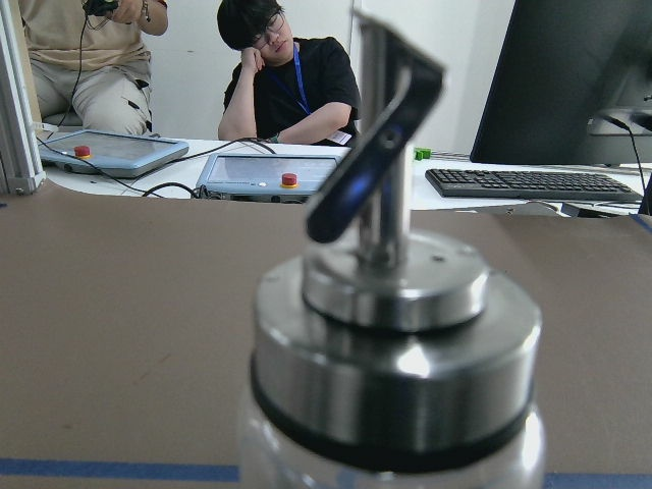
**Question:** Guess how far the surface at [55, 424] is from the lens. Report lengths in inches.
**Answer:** 11.0 inches

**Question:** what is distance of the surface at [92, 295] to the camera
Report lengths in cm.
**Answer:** 40.2 centimeters

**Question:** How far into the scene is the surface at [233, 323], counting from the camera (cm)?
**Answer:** 38.0 centimeters

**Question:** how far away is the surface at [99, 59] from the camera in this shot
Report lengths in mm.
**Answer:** 1480 millimeters

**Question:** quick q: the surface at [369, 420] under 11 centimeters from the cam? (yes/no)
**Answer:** no

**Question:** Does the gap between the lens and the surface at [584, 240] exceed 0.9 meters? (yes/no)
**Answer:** no

